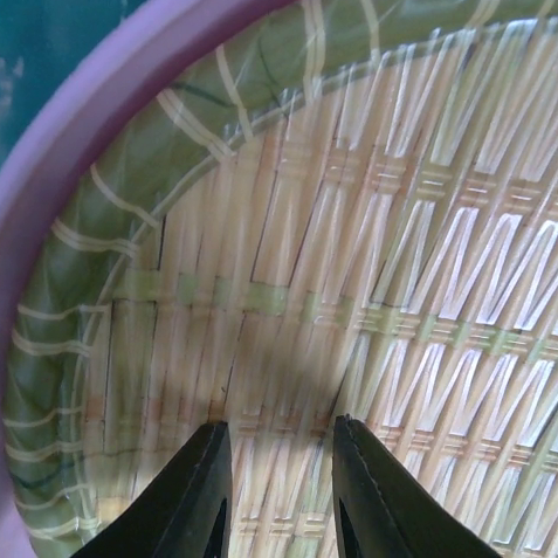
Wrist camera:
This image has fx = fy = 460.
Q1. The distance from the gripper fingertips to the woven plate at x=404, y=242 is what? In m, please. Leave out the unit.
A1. 0.049

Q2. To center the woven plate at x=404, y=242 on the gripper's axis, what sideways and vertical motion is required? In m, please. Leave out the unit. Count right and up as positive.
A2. 0.022, 0.043

